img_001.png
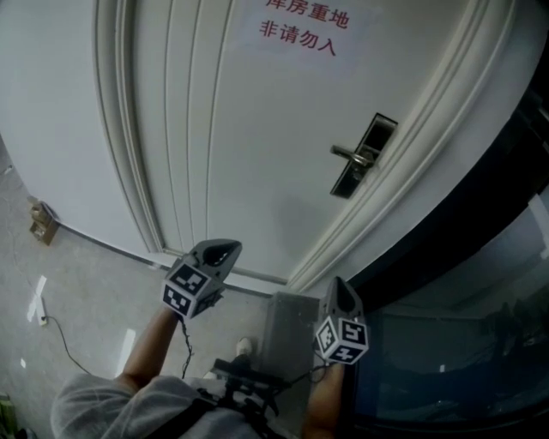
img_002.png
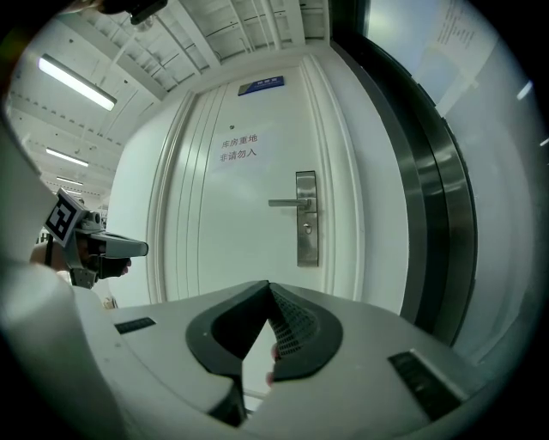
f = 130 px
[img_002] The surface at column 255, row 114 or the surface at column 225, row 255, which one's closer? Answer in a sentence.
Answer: Of the surface at column 225, row 255 and the surface at column 255, row 114, the camera is closer to the surface at column 225, row 255.
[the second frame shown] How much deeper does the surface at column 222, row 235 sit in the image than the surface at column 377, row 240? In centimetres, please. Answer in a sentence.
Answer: The front-to-back separation from the surface at column 377, row 240 back to the surface at column 222, row 235 is 15.4 centimeters.
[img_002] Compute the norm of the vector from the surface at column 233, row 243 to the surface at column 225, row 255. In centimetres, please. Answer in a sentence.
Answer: Taking depth into account, the surface at column 233, row 243 and the surface at column 225, row 255 are 6.0 centimeters apart.
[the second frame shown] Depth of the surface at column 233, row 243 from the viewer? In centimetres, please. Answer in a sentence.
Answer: The photo places the surface at column 233, row 243 at a depth of 48.5 centimeters.
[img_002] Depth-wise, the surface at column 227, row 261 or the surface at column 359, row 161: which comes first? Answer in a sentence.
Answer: Measured from the camera, the closer of the surface at column 227, row 261 and the surface at column 359, row 161 is the surface at column 359, row 161.
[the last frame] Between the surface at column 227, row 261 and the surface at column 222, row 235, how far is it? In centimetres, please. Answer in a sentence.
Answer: A string stretched from the surface at column 222, row 235 to the surface at column 227, row 261 would measure 10.5 centimeters.
